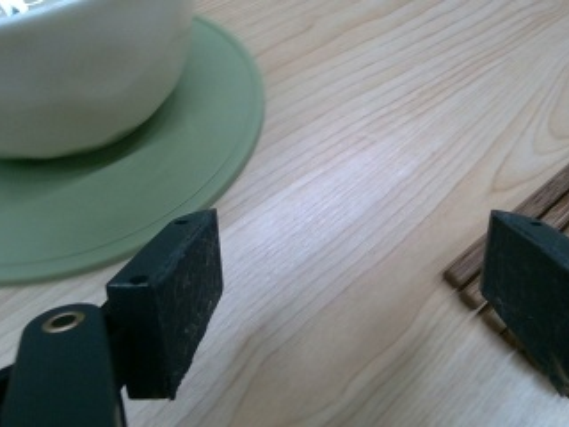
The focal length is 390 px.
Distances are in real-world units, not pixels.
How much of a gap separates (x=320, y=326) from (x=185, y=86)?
4.71 inches

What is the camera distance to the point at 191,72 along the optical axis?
7.07 inches

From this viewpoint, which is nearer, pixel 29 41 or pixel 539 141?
pixel 29 41

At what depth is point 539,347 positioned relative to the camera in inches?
2.86

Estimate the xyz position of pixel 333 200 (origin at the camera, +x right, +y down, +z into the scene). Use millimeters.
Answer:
(19, -5, 146)

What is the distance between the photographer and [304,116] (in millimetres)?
169

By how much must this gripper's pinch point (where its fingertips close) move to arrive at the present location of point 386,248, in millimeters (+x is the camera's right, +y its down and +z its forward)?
(18, 5, 22)

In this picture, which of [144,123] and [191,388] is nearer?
[191,388]

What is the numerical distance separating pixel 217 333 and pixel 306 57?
0.454 ft

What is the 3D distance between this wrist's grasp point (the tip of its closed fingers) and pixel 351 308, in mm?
26

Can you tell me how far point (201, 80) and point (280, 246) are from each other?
0.291 feet

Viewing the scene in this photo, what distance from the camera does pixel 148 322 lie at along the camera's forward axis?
0.220 feet

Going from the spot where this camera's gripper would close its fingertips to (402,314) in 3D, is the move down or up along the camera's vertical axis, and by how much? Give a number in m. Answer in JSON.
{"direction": "down", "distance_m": 0.025}

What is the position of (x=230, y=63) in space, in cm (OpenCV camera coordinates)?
(-2.5, -7.0, 18.3)

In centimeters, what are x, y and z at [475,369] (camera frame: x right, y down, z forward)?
(5.8, 4.7, 11.1)

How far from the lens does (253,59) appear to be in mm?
185

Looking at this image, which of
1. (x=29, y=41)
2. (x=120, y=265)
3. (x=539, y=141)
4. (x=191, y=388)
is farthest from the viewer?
(x=539, y=141)

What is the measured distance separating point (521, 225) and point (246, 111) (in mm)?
118

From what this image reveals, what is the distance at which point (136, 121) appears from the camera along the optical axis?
14.0cm

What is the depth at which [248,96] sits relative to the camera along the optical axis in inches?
6.71

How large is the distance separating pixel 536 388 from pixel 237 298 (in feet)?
0.31

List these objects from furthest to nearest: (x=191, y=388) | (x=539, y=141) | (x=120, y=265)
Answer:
(x=539, y=141) > (x=120, y=265) > (x=191, y=388)

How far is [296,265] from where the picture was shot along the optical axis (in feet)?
0.43

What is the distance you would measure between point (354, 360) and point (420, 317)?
2.6 cm

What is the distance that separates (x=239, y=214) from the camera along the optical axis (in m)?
0.14

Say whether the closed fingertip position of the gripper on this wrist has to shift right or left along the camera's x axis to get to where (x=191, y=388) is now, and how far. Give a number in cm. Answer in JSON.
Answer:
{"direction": "left", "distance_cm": 4.5}

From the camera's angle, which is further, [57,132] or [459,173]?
[459,173]
